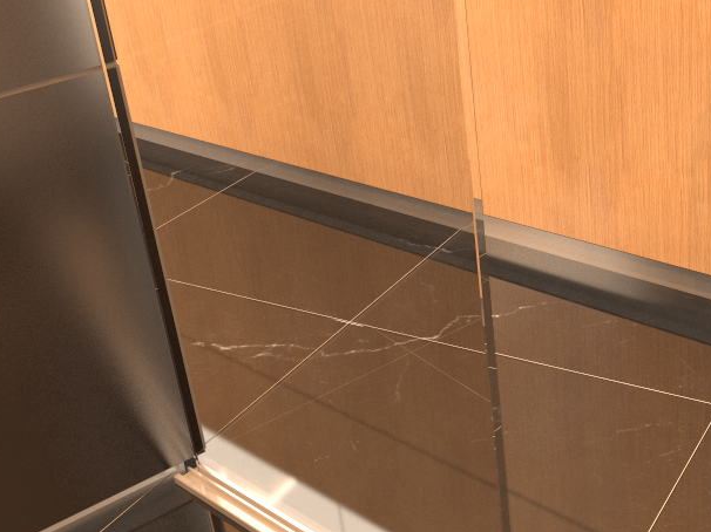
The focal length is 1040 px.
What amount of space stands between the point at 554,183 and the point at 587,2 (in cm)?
53

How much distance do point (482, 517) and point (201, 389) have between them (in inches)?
29.2

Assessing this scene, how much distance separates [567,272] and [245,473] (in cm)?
120

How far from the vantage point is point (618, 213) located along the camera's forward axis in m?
2.73

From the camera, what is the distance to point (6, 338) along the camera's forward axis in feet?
6.48

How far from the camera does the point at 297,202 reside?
1633mm

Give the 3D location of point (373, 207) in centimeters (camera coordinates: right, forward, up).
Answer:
(3, 150, 8)

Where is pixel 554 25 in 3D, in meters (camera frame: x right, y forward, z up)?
(0.51, 2.63, 0.62)

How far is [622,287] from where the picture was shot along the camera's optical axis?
281 centimetres

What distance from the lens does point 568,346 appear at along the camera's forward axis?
2.59m

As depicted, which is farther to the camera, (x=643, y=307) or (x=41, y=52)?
(x=643, y=307)

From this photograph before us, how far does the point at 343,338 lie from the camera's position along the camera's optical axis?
5.56ft

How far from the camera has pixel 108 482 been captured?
2.20m

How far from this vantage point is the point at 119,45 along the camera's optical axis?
6.00 ft

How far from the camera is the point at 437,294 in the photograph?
1.48m

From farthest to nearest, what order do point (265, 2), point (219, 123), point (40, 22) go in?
point (40, 22), point (219, 123), point (265, 2)

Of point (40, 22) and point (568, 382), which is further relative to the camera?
point (568, 382)

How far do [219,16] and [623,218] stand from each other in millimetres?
1487

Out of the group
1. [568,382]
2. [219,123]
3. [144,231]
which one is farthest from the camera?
[568,382]

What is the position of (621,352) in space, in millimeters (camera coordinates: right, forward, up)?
(650, 2534, -211)

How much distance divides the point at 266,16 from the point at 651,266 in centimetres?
163

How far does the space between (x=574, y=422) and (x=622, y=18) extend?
976mm
